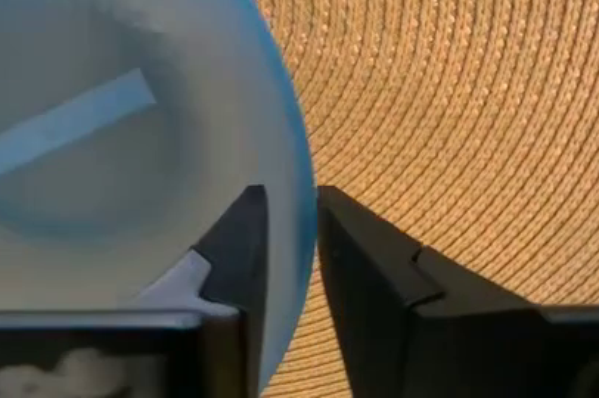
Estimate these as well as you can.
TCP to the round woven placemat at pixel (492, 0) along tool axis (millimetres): 50
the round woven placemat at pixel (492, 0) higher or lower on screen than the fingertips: higher
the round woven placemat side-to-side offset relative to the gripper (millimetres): right: 59
